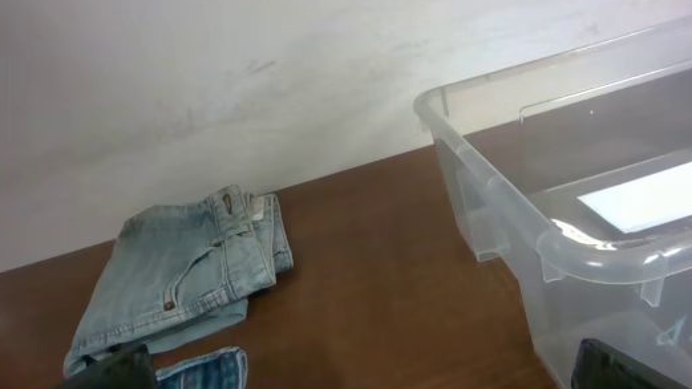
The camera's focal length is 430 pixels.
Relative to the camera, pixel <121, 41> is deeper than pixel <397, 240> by 10 centimeters.
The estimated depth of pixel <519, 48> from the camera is 59 centimeters.
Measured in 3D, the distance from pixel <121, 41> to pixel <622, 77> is 56 centimeters.
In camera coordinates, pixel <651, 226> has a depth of 35 centimeters.
